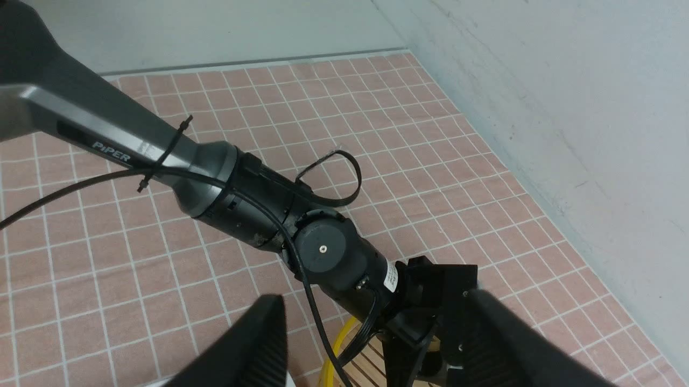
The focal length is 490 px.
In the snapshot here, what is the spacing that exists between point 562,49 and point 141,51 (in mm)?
668

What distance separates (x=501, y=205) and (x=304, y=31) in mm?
539

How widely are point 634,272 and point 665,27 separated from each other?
1.018 feet

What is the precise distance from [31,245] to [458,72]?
723mm

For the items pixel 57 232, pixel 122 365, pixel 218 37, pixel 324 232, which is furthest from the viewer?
pixel 218 37

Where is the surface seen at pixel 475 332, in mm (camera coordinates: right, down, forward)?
(26, 29, 107)

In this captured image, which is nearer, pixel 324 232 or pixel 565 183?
pixel 324 232

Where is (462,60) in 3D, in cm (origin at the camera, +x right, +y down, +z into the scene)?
(19.6, -25.9, 89.1)

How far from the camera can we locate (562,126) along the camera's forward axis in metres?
0.713

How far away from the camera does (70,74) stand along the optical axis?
29.1 cm

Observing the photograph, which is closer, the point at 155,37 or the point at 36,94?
the point at 36,94

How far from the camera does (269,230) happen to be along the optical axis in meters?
0.352

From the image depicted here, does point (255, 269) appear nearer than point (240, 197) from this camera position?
No

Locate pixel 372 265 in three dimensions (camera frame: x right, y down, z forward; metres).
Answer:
(0.015, 0.052, 0.401)

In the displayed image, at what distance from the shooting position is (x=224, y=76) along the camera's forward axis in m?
0.845

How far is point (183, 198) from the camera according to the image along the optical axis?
0.332 m

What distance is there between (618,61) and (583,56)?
0.178 feet

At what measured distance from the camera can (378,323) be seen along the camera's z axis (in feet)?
1.344

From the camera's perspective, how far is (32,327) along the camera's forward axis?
504 mm

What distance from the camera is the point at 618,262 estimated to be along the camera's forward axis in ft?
2.214

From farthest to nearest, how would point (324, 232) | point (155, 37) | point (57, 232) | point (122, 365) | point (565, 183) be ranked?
point (155, 37), point (565, 183), point (57, 232), point (122, 365), point (324, 232)

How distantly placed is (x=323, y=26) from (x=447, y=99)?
1.025 feet

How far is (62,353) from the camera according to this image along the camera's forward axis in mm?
493
